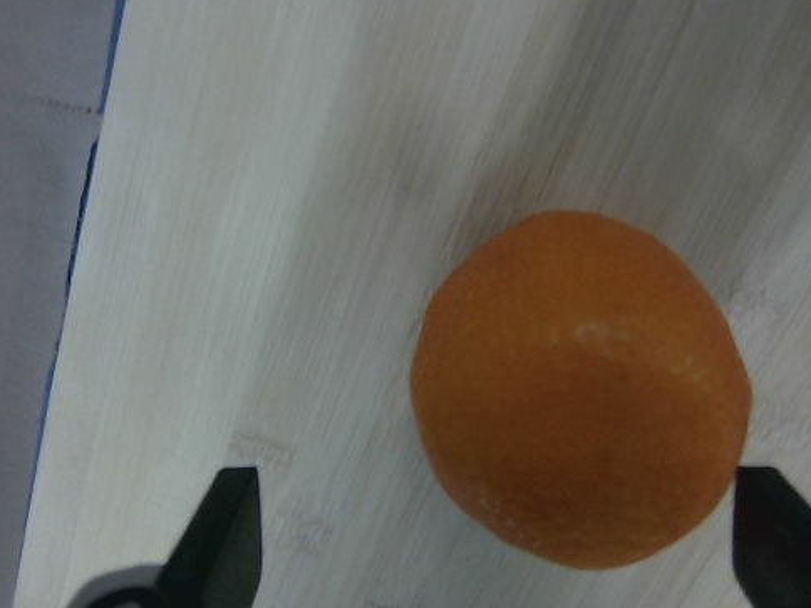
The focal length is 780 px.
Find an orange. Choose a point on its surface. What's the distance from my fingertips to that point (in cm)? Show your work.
Where the fingertips would meet: pixel (490, 487), depth ~ 16.0 cm
Orange: pixel (575, 389), depth ~ 14.3 cm
Ahead = object depth - fingertip depth = 14.3 - 16.0 = -1.7 cm
Right of the fingertips ~ 1.4 cm
Down from the fingertips ~ -2.4 cm
Distance = sqrt(ahead**2 + right**2 + down**2) = sqrt((-1.7)**2 + 1.4**2 + (-2.4)**2) = 3.3 cm
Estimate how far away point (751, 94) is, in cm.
19.0
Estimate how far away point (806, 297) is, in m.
0.210
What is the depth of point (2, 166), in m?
0.211
